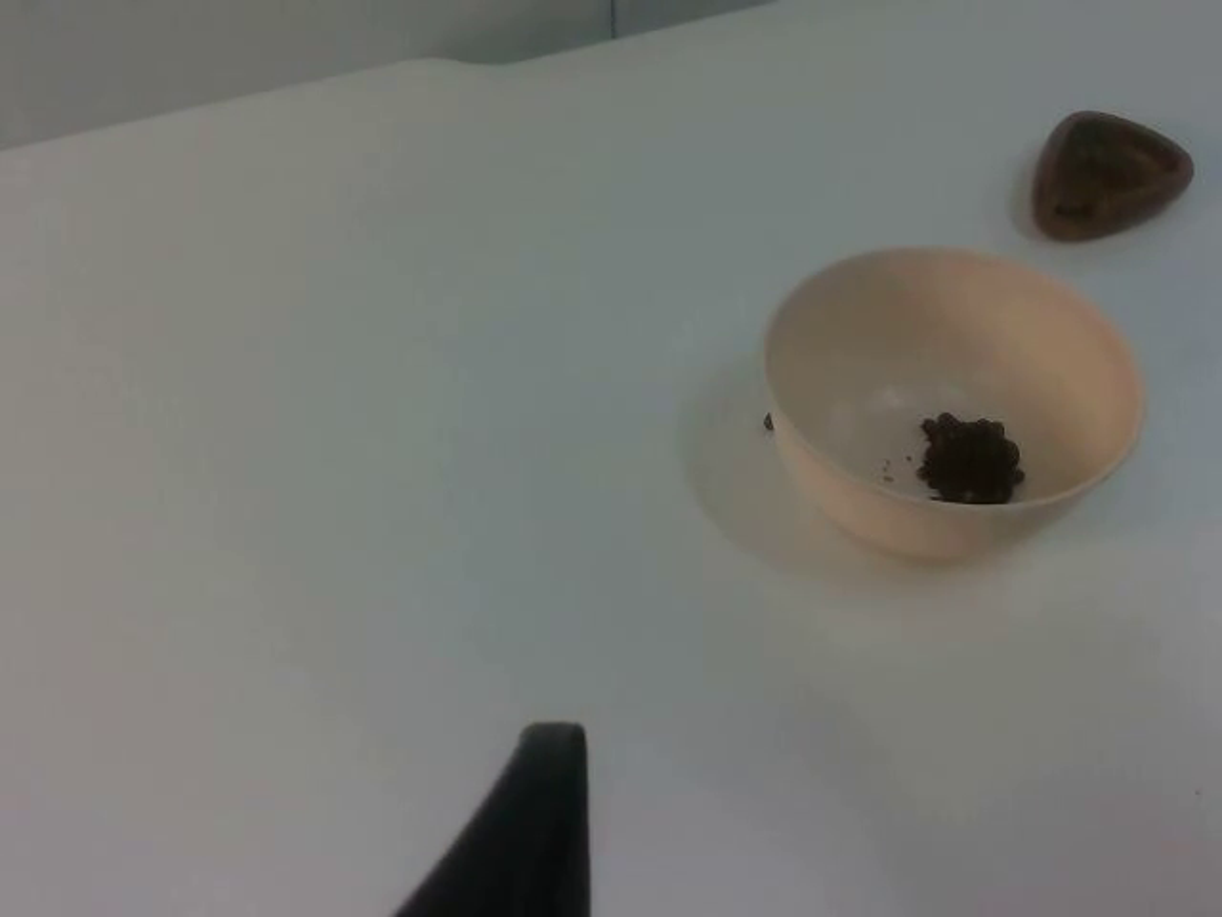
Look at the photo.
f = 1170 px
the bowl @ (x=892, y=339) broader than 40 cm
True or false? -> false
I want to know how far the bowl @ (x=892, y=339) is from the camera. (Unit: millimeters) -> Somewhere near 525 mm.
